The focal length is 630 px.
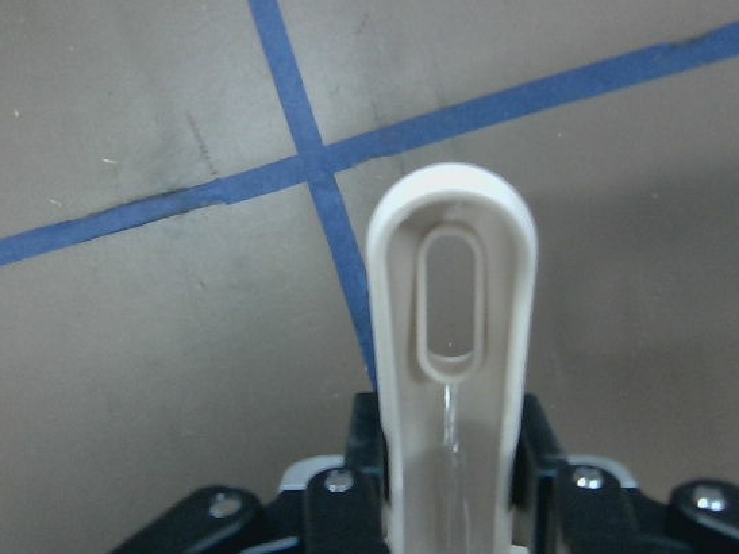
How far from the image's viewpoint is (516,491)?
0.464ft

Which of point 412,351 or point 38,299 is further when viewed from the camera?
point 38,299

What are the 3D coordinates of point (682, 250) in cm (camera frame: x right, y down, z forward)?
(10.4, -0.9, 20.5)

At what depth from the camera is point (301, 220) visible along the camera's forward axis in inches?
9.10

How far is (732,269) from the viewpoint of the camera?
7.97 inches

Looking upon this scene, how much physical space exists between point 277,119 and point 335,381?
0.10 metres

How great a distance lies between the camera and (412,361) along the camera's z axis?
150 mm

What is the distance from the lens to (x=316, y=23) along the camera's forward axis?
21.6 centimetres

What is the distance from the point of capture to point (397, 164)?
0.720 feet

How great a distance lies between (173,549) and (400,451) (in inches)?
2.45

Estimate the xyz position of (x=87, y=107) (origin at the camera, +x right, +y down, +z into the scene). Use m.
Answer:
(-0.105, -0.063, 0.240)

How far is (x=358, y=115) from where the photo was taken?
219mm

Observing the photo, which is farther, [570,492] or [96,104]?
[96,104]

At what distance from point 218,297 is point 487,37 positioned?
0.14 metres

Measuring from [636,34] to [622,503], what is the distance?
0.15 metres

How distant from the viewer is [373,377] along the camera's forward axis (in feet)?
0.78

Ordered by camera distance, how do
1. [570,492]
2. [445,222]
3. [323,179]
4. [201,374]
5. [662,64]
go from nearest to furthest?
[570,492]
[445,222]
[662,64]
[323,179]
[201,374]

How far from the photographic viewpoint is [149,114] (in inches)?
9.26

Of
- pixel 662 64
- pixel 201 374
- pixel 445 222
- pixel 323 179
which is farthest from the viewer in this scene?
pixel 201 374

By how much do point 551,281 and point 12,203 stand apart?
0.686 ft

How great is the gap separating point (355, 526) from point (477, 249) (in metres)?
0.08

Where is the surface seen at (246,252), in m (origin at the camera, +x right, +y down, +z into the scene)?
(-0.046, -0.009, 0.238)
